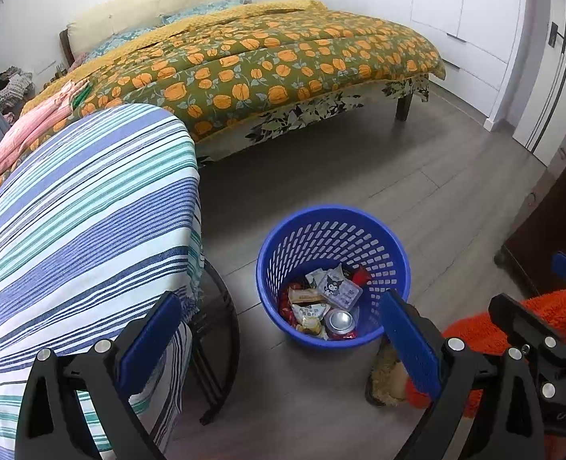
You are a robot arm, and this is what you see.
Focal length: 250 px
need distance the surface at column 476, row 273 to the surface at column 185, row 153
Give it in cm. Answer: 84
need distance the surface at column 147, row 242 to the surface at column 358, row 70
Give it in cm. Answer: 69
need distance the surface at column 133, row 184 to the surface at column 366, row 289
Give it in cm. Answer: 49
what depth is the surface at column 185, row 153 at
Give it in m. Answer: 0.23
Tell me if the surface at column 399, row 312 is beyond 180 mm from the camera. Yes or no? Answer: No
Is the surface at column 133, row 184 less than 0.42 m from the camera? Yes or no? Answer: Yes
